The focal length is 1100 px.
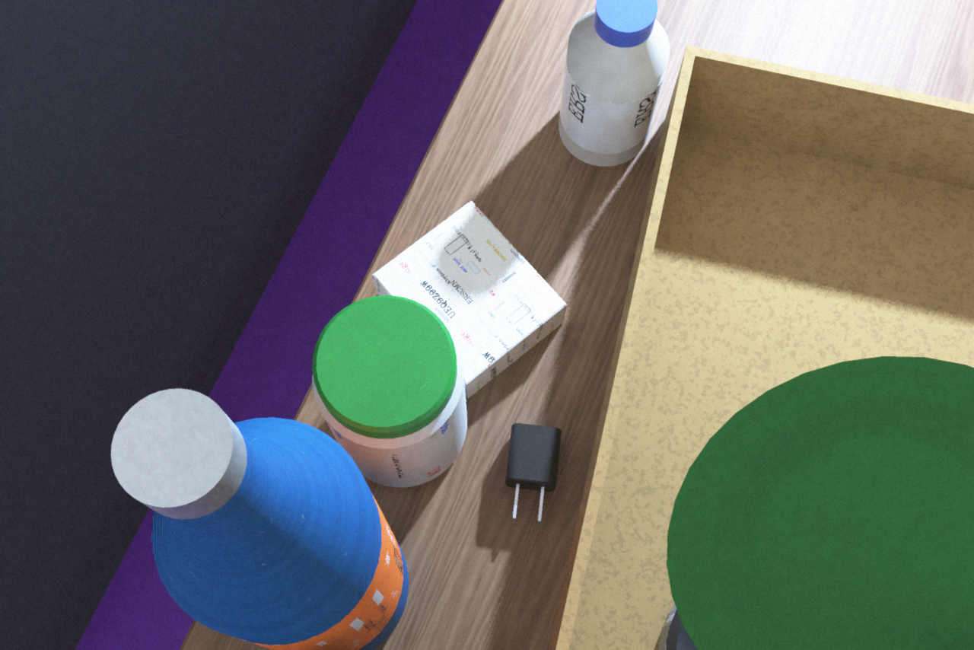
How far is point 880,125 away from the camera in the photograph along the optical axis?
59.0cm

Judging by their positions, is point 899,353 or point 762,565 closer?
point 762,565

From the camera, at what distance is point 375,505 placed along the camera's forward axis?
0.407 m

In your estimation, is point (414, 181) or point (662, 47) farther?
point (414, 181)

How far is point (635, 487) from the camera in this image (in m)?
0.569

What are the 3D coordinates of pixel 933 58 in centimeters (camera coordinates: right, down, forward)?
(26.7, -15.9, 65.9)

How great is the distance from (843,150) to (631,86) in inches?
5.67

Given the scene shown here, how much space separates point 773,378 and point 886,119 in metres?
0.150

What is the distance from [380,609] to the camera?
18.26 inches

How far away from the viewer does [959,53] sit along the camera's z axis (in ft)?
2.164

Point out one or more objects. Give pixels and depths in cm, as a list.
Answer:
- bottle [612, 81]: 55.5 cm
- plug [533, 460]: 55.5 cm

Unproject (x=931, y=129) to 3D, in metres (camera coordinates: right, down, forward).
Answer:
(0.234, -0.103, 0.582)

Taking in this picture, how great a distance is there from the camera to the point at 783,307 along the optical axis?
0.602m

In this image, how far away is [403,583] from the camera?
1.717 ft

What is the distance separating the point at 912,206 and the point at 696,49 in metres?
0.160

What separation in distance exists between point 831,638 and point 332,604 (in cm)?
24.6

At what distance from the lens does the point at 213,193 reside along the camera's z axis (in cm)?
116.3

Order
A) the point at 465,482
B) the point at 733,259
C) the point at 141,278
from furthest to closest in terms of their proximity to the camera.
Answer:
1. the point at 141,278
2. the point at 733,259
3. the point at 465,482
